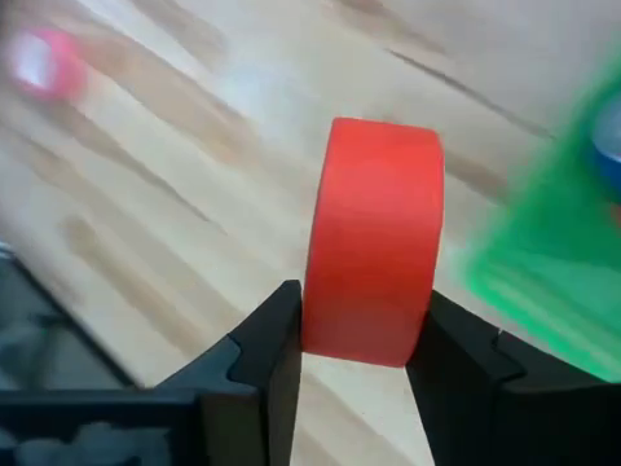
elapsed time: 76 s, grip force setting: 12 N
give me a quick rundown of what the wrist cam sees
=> A black gripper is holding a red block-like object above a light wood surface with darker streaks. There's a green tray-like item on the right with something blue in it, and a small pink and white object at the upper left. The background is quite blurry.
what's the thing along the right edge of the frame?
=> It looks like a green tray or bin, blurred, with something blue in it.
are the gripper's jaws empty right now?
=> No, there's a red object between them.
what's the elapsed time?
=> 76 s
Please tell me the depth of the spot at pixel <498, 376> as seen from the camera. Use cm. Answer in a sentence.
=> It's 6.0 cm away.
